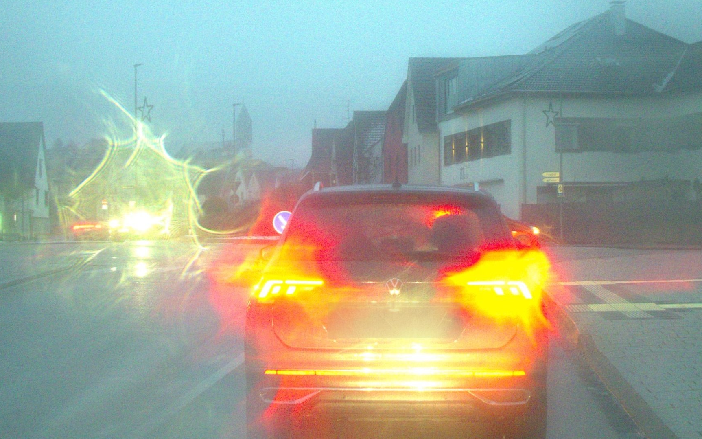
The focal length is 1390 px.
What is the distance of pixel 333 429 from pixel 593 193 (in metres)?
63.0

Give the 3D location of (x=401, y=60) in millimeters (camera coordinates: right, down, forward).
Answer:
(280, -867, 7670)

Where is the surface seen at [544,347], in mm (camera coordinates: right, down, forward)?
(1061, 698, 7641)

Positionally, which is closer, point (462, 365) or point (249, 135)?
point (462, 365)

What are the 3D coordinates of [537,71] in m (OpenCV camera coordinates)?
(9.82, -7.75, 73.25)

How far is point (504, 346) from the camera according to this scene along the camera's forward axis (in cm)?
765

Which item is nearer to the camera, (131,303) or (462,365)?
(462,365)

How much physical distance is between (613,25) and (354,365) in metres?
71.3

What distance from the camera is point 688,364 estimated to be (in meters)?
12.8

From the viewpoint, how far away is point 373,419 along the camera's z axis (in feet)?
24.9

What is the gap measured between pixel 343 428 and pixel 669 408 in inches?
142

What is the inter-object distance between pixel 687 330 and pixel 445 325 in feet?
27.1

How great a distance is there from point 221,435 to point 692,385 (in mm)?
4200

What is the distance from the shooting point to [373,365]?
7.63m

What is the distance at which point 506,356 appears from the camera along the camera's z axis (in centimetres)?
765

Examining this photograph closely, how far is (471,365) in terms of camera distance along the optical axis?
763cm

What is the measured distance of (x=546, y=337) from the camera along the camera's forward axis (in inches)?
301

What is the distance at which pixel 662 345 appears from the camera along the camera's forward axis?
1414 centimetres

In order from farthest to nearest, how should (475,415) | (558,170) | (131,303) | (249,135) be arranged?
(558,170)
(249,135)
(131,303)
(475,415)

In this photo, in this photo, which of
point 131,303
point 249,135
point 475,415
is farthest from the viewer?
point 249,135

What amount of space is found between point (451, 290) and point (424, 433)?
2.58 ft

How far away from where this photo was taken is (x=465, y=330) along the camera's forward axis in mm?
7699

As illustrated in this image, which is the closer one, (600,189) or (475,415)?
(475,415)
